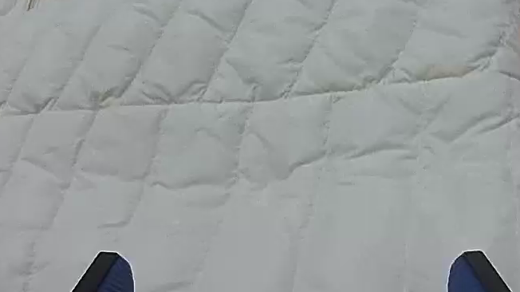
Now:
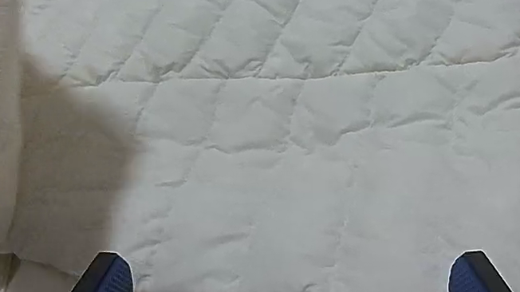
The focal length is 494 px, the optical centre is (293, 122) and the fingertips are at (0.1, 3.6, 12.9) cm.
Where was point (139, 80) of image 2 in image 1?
[78, 108]
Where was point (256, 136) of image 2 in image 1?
[202, 170]
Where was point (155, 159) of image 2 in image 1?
[97, 196]
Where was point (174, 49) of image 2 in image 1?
[114, 72]
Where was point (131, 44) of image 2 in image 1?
[70, 67]
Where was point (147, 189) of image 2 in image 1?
[88, 230]
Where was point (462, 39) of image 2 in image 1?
[428, 51]
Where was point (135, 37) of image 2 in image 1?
[75, 60]
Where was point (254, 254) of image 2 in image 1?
out of view
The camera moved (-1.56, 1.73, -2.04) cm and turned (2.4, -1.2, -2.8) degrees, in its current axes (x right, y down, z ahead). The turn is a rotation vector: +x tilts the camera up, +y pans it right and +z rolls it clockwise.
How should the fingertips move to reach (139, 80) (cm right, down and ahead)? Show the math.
Match in image 1: (78, 108)
Lens distortion: too large to triangulate
Depth ≈ 21.6 cm
Right of the camera ≈ -7.0 cm
Down from the camera ≈ -1.9 cm
Offset = (right, down, depth) − fingertips = (-7.0, -1.9, 21.6) − (0.1, 3.6, 12.9) = (-7.1, -5.5, 8.7) cm
Between the fingers? no
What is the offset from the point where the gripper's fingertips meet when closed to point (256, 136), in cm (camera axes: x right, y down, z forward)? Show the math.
Match in image 1: (202, 170)
Lens distortion: small
With the camera's turn undone = (202, 170) rotated by (-2.4, 1.2, 2.8) degrees = (210, 186)
Shift in y = 186 − 136 = 50 px
Pixels from centre = 186 − 122 = 64 px
Depth = (focal length × move down − pixels from centre × move ahead) / shift = (494 × 1.73 − 64 × (-2.04)) / 50 = (854.62 − (-130.56)) / 50 = 985.18 / 50 = 19.7 cm
Right of the camera = (x − centre x) × depth / focal length = (256 − 293) × 19.7 / 494 = -1.5 cm
Down from the camera = (y − centre y) × depth / focal length = (136 − 122) × 19.7 / 494 = 0.6 cm
Offset = (right, down, depth) − fingertips = (-1.5, 0.6, 19.7) − (0.1, 3.6, 12.9) = (-1.6, -3.0, 6.8) cm
Between the fingers? no
